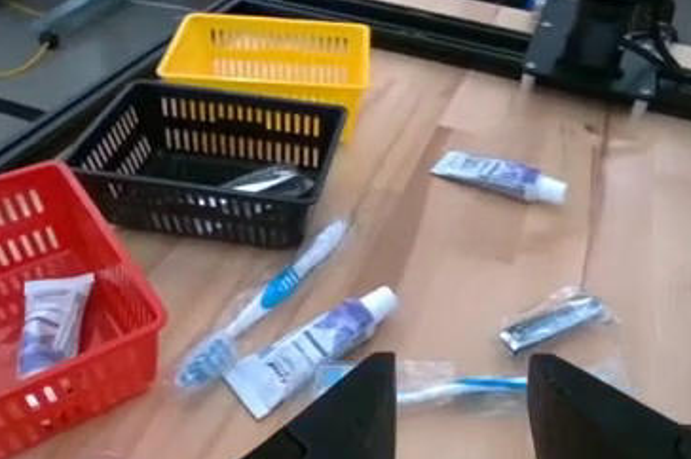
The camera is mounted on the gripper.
- If the silvery sachet @ (551, 319) slid a bit leftward in the camera's view, would the room between it and the gripper become smaller or larger?
- smaller
- If a visual-servo error is the toothbrush @ (268, 296)'s pixel position minus the silvery sachet @ (551, 319)'s, does the x part of that error point left or right?
- left
